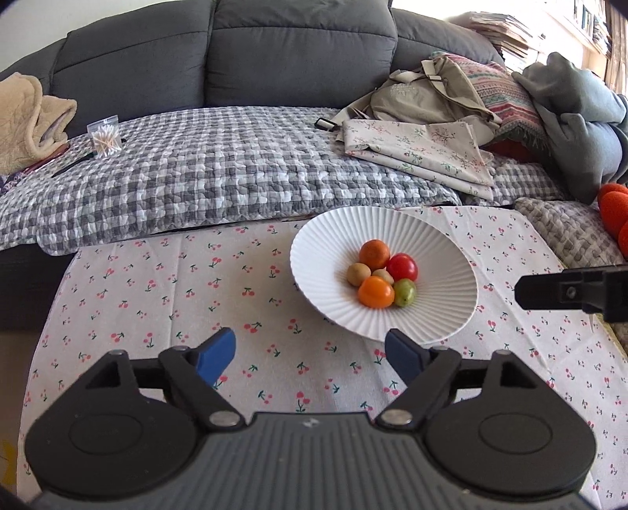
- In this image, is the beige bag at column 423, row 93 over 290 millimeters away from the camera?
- Yes.
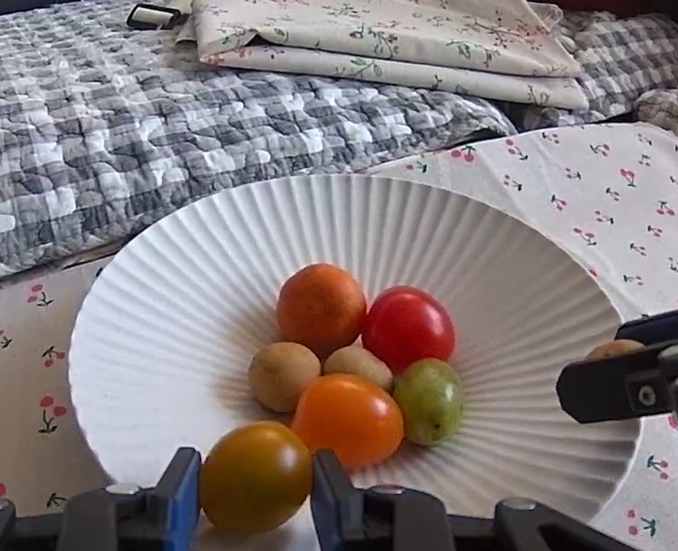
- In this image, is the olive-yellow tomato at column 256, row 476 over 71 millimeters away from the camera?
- Yes.
